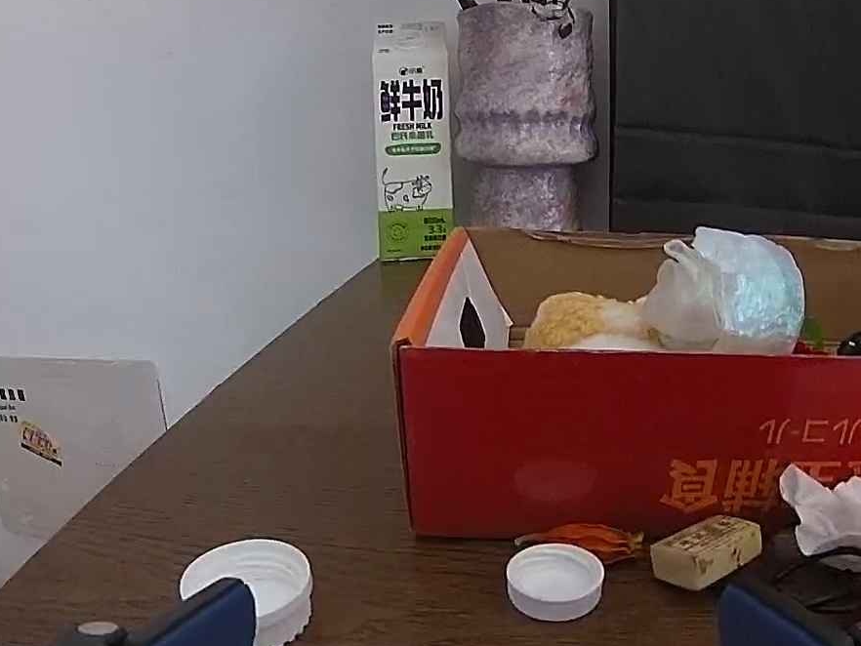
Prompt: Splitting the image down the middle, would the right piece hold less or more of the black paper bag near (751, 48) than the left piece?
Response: More.

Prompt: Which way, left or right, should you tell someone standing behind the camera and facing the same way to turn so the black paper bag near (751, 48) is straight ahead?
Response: Right.

